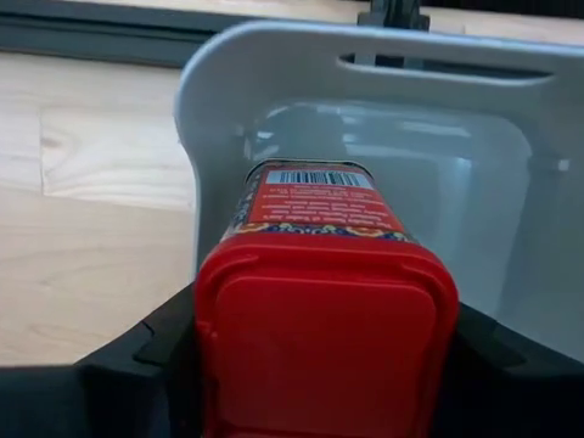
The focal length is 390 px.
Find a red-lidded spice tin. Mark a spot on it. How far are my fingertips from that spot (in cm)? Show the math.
Where the fingertips would meet: pixel (308, 287), depth ≈ 10.9 cm
Red-lidded spice tin: pixel (327, 305), depth ≈ 6.6 cm
Forward = object depth - fingertip depth = 6.6 - 10.9 = -4.3 cm
Right of the fingertips ≈ -0.1 cm
Down from the fingertips ≈ -0.4 cm
Distance = √(forward² + right² + down²) = √((-4.3)² + (-0.1)² + (-0.4)²) = 4.3 cm
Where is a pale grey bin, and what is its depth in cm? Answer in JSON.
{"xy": [560, 159], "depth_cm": 14.8}
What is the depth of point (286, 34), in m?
0.090
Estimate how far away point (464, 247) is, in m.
0.171
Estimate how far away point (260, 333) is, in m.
0.067
